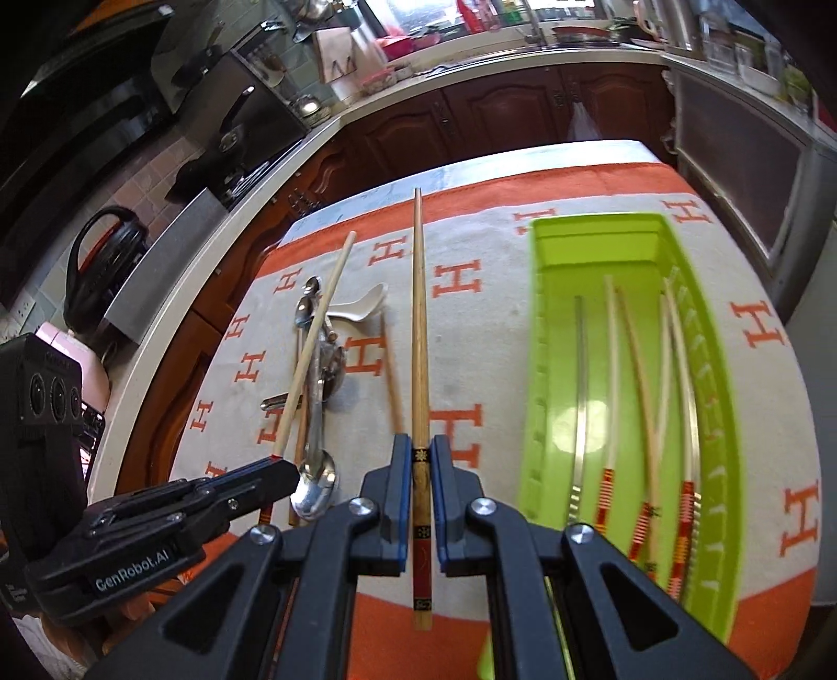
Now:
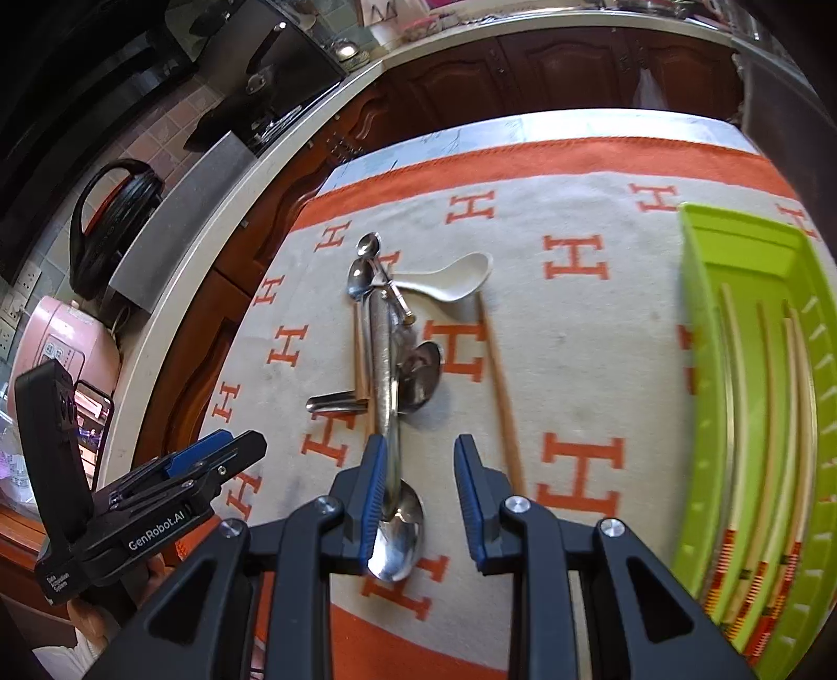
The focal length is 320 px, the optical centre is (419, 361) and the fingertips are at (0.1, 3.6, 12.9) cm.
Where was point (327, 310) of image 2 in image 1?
[280, 338]
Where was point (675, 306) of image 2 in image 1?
[533, 303]
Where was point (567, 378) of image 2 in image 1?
[441, 366]
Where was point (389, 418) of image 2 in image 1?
[316, 408]
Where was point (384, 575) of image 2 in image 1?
[303, 510]
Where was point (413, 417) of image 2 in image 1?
[332, 405]
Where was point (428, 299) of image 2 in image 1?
[347, 322]
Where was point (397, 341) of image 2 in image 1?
[323, 352]
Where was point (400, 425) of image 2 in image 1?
[324, 412]
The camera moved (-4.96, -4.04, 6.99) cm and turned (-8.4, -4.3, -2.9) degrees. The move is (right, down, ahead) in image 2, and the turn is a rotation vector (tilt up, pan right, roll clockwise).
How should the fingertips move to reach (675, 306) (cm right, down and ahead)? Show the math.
Match in image 1: (533, 303)
Lens distortion: too large to triangulate
Depth by eye ≈ 15.2 cm
Right of the camera ≈ 16.2 cm
Down from the camera ≈ -3.5 cm
Offset = (right, down, depth) - fingertips = (16.2, -3.5, 15.2) - (0.1, 3.6, 12.9) = (16.1, -7.1, 2.3) cm
Between the fingers? no
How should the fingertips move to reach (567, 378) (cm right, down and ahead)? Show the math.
Match in image 1: (441, 366)
Lens distortion: too large to triangulate
Depth by eye ≈ 16.9 cm
Right of the camera ≈ 8.4 cm
Down from the camera ≈ 1.0 cm
Offset = (right, down, depth) - fingertips = (8.4, 1.0, 16.9) - (0.1, 3.6, 12.9) = (8.3, -2.6, 4.0) cm
Between the fingers? no
